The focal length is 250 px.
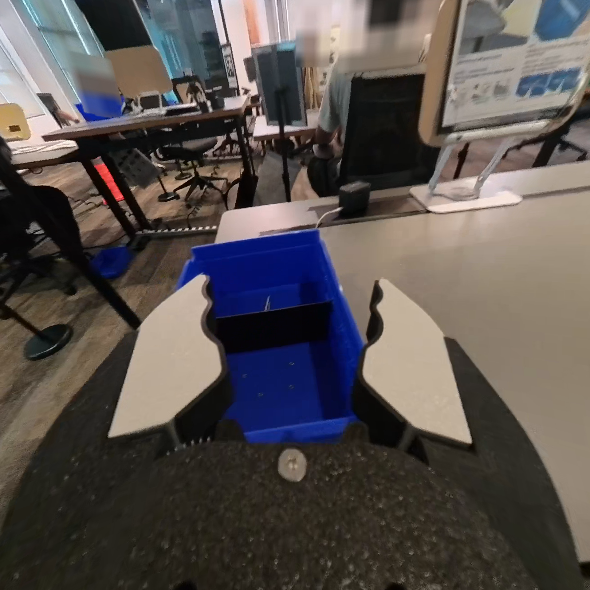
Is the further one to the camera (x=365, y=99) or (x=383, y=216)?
(x=365, y=99)

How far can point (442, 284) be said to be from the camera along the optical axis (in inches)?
17.04

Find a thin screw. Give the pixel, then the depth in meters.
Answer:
[267,301], 0.437 meters

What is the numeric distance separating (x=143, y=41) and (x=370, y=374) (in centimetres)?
226.6

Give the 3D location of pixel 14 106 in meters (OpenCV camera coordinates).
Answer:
(-1.984, -1.335, 1.753)

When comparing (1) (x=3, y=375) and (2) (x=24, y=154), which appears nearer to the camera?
(1) (x=3, y=375)

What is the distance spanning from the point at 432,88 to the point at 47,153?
2.33 m

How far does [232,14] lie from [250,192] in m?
5.04

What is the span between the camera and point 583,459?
24.1 centimetres

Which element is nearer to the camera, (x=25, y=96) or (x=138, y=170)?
(x=138, y=170)

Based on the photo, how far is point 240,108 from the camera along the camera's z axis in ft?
4.83

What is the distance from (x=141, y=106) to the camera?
172.9 centimetres

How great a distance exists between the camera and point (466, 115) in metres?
0.51

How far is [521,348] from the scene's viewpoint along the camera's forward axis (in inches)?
13.02

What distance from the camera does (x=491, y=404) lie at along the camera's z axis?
0.07m

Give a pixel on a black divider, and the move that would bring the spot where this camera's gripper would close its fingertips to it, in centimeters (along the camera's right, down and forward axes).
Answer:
[273,325], offset (-2.9, 5.2, 19.6)

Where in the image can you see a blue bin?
[341,322]

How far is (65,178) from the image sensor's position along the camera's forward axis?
407.7 centimetres

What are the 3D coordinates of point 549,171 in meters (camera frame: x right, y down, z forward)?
(0.737, -0.360, 0.718)

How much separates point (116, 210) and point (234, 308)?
2367 millimetres
